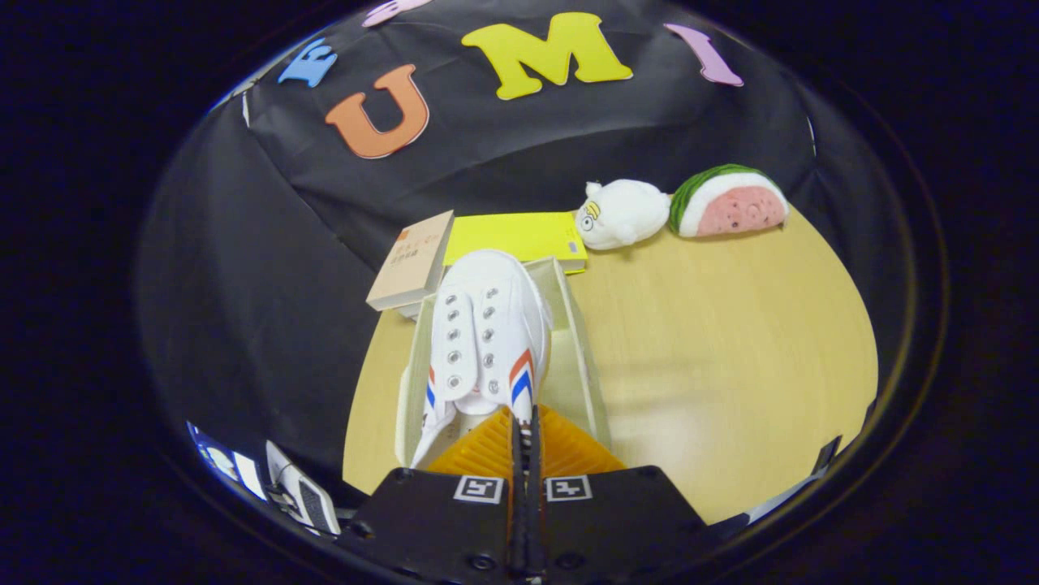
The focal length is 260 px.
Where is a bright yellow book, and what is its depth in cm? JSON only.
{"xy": [519, 236], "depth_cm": 50.1}
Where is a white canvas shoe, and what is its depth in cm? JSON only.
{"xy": [480, 341], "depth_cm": 14.5}
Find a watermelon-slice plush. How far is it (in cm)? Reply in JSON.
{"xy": [729, 201], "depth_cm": 34.2}
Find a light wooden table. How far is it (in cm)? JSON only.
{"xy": [730, 341], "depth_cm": 29.7}
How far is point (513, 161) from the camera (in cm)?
59.4
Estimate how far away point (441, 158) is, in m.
0.58
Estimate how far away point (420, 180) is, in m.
0.62
